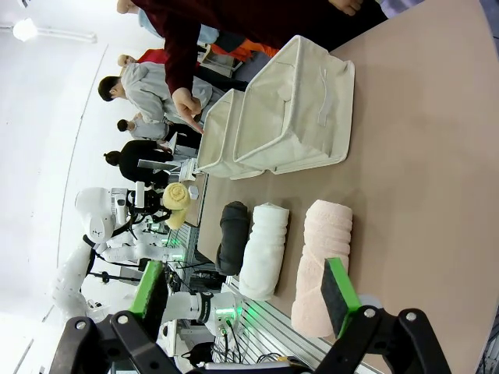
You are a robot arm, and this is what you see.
1. What is the position of the white roll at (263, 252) expressed in the camera frame? Axes: x right, y down, z forward. Answer in cm.
2.8, 12.8, 58.6
